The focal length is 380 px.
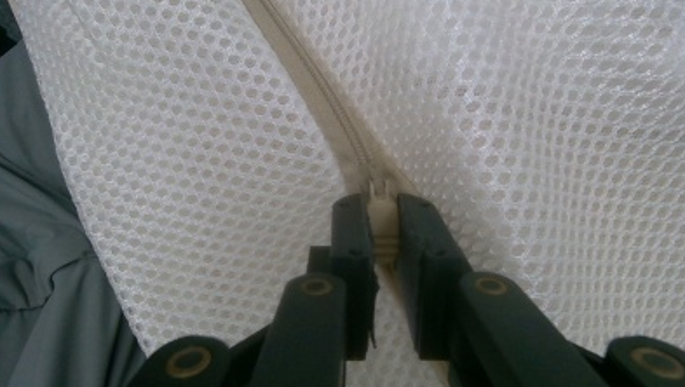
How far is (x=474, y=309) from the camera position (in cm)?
6.3

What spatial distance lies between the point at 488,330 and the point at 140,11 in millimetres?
104

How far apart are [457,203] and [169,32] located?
3.31 inches

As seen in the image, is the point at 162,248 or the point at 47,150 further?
the point at 47,150

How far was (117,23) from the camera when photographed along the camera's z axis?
93mm

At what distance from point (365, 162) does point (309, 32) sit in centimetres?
4.0

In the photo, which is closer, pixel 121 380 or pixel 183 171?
pixel 183 171

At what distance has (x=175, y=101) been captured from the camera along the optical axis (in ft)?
0.315

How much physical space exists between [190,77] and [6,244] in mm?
206

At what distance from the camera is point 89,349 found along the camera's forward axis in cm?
19.7

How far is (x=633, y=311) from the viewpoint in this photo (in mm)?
118

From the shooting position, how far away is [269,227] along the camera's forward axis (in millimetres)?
105

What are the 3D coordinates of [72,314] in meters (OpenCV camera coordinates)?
(-0.142, 0.064, 0.196)

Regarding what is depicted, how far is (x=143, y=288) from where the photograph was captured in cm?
10.4

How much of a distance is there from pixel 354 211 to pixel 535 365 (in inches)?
2.00

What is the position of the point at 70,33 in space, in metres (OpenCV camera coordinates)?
(-0.069, -0.040, 0.096)

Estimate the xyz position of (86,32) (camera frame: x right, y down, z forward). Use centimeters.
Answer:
(-6.4, -4.0, 9.4)

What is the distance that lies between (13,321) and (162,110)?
192mm

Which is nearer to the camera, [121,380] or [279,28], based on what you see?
[279,28]

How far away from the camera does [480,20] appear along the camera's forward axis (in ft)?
0.359

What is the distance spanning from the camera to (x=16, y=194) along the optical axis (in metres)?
0.215
